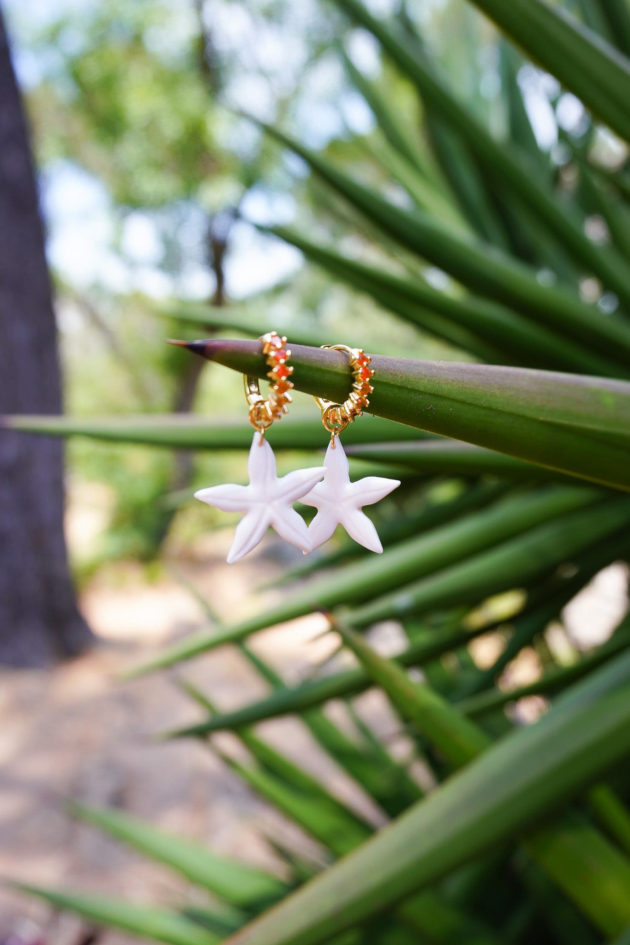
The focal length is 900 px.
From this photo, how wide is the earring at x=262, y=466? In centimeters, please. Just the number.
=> 2.3
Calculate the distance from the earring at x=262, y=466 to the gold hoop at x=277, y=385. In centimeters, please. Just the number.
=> 2.1
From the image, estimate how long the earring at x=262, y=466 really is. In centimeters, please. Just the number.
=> 4.0
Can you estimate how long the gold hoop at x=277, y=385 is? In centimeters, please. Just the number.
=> 1.9
